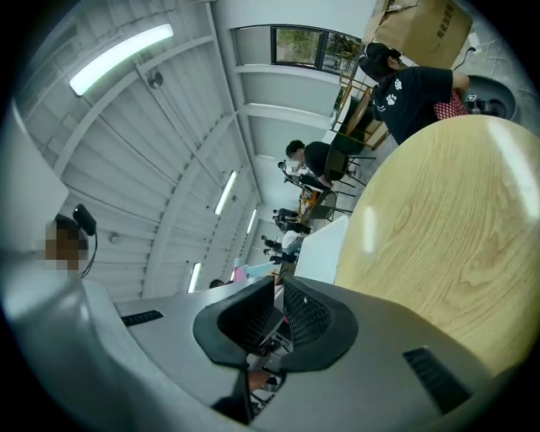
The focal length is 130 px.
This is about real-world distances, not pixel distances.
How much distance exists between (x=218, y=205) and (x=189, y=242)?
102.4cm

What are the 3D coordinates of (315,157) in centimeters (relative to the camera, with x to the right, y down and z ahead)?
(48.8, -68.1, 141.3)

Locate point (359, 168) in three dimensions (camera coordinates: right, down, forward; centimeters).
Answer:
(133.5, -71.7, 170.9)

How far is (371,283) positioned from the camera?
0.234m

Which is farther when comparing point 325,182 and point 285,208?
point 285,208

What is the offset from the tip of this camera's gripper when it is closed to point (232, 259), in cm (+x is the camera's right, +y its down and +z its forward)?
(-133.2, 139.7, 372.2)

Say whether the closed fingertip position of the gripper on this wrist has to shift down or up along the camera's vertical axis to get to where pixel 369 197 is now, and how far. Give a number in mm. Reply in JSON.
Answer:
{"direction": "up", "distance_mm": 103}

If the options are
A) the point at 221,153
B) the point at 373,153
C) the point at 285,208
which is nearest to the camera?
the point at 373,153

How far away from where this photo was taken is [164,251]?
1777 mm

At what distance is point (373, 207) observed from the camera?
312mm

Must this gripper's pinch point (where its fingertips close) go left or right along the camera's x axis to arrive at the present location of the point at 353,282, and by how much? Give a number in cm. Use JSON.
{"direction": "right", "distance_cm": 23.4}

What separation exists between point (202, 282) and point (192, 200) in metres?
2.376

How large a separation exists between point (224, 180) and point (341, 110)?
2949 millimetres

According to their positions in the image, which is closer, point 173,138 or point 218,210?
point 173,138

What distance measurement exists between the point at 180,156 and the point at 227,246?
9.862 ft

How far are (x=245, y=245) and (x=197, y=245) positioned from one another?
1.582 meters

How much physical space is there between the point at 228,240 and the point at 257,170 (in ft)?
8.328

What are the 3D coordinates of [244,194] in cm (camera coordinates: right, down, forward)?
(-98.3, -64.3, 406.5)

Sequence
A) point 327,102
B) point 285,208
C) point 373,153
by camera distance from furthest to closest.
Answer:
point 285,208, point 327,102, point 373,153

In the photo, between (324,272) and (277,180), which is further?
(277,180)

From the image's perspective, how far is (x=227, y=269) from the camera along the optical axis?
377.3 centimetres

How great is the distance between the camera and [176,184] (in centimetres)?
176.8

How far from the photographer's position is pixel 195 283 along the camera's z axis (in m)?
2.290

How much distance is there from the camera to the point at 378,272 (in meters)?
0.227

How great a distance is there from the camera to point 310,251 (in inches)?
58.34

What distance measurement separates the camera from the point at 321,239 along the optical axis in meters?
1.248

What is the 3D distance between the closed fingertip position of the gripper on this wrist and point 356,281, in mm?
330
